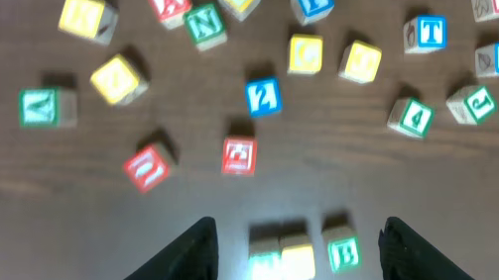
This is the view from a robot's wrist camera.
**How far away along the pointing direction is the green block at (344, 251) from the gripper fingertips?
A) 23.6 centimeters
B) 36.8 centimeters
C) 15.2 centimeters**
C

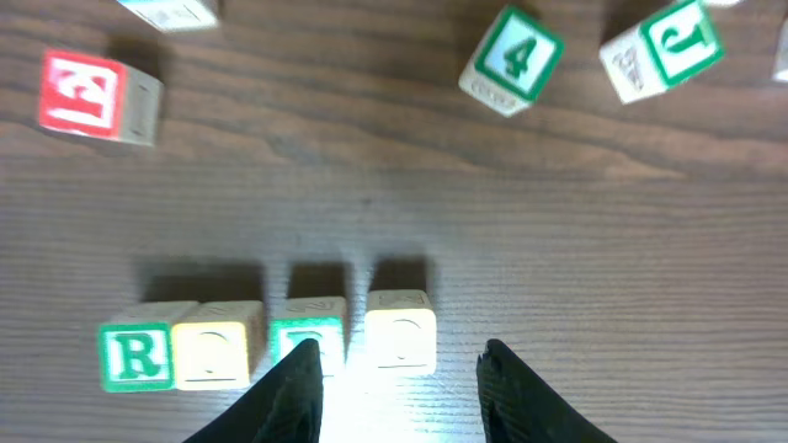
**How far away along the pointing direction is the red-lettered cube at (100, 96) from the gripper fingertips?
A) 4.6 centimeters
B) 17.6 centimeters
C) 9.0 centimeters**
C

